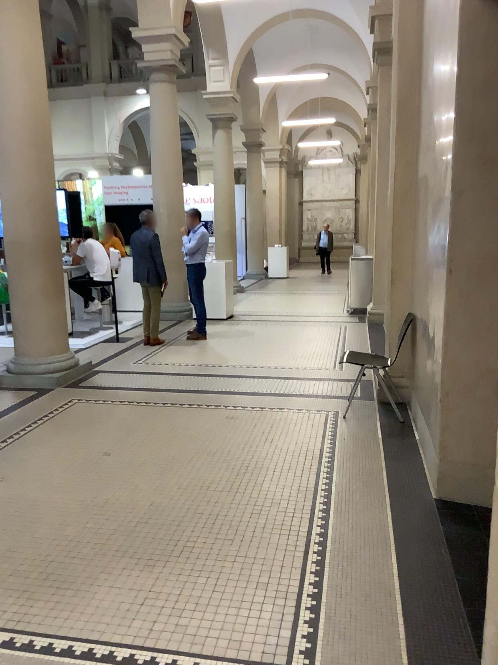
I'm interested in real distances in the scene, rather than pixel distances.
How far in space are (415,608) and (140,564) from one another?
47.5 inches

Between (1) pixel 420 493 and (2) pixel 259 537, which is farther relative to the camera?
(1) pixel 420 493

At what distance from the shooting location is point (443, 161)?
3.85 meters

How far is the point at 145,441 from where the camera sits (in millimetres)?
3998

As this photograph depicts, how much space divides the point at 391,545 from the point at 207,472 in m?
1.27

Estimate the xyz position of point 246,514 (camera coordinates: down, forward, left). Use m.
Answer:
(0.98, 2.95, 0.02)

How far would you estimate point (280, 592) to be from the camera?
2309 millimetres

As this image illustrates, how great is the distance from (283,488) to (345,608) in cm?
107

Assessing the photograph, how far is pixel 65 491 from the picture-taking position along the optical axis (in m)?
3.26

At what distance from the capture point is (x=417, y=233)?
4285mm

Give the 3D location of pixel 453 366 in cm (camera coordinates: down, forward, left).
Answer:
(19, 298, -110)

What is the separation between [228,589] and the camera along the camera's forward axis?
2336mm

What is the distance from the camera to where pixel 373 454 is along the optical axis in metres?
3.70

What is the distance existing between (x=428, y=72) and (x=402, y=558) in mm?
3007

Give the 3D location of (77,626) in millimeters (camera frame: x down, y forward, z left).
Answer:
(1144, 2141, 668)

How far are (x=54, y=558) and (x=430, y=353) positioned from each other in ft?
9.31

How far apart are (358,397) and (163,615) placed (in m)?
3.08

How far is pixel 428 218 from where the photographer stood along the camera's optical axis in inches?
161

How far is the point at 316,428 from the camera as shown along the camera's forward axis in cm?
421
